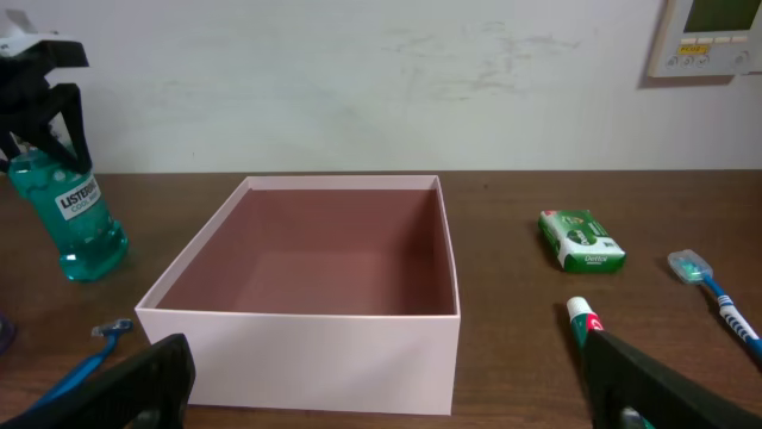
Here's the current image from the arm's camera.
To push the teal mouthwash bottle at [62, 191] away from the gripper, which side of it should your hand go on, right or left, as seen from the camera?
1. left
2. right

2

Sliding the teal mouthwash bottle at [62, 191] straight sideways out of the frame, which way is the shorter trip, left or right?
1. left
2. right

1

